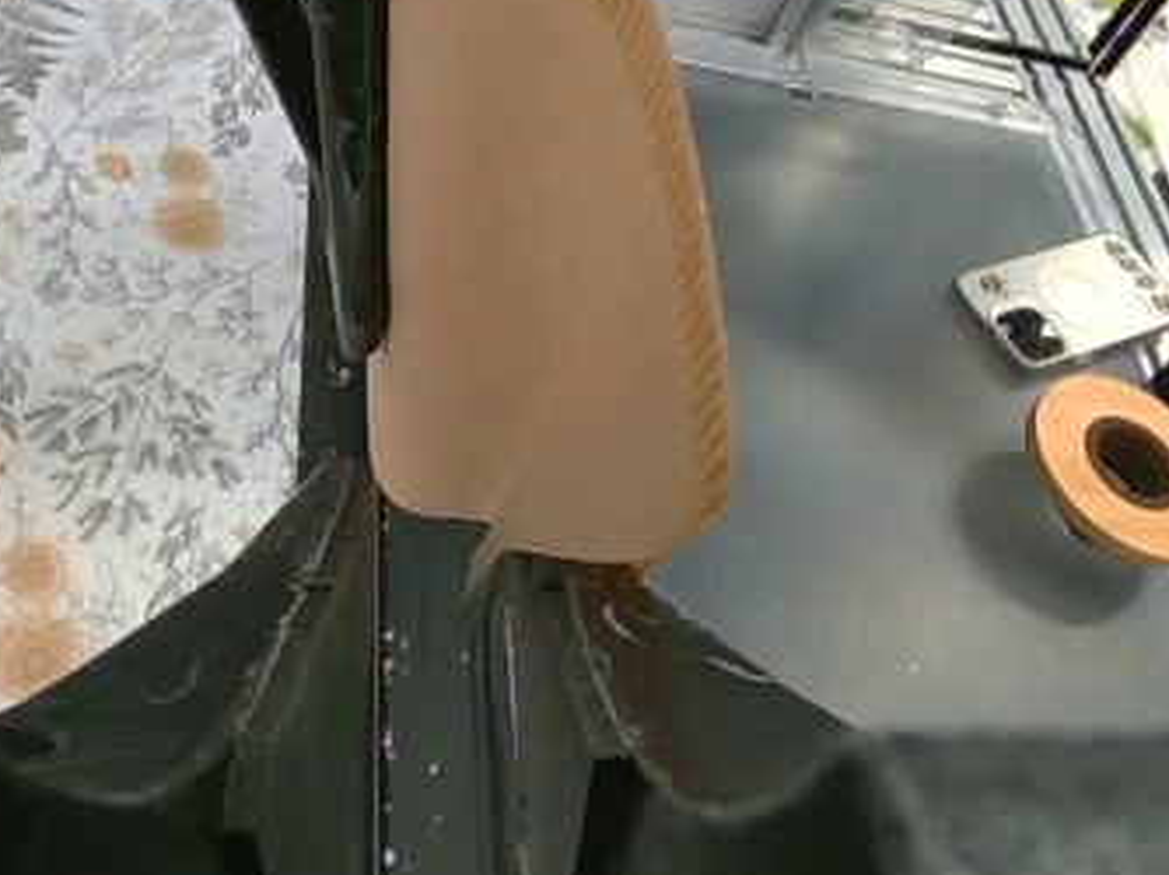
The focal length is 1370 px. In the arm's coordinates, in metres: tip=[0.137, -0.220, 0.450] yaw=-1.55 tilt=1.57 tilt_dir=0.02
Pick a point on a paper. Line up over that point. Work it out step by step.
Paper: pixel (554, 400)
Where the gripper would land: (435, 501)
Offset right in the image ≈ 0.007 m
Offset up in the image ≈ -0.001 m
Image right, in the arm's axes = (cos(yaw), sin(yaw)) = (cos(-1.55), sin(-1.55)) = (0.021, -1.000)
Image up, in the arm's axes = (-sin(yaw), cos(yaw)) = (1.000, 0.021)
Move = offset right × image right + offset up × image up = 0.007 × (0.021, -1.000) + (-0.001) × (1.000, 0.021) = (-0.001, -0.007) m
New position = tip + move = (0.137, -0.220) + (-0.001, -0.007) = (0.136, -0.227) m
Distance to move = √((-0.001)² + (-0.007)²) = 0.007 m
Lined up already (within 0.02 m)? 0.007 < 0.02, so yes
